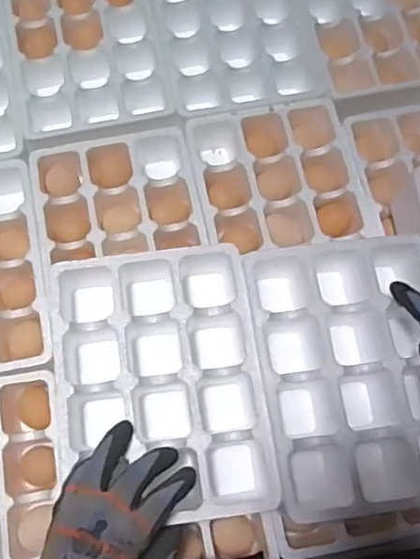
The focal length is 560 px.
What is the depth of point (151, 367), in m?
0.502
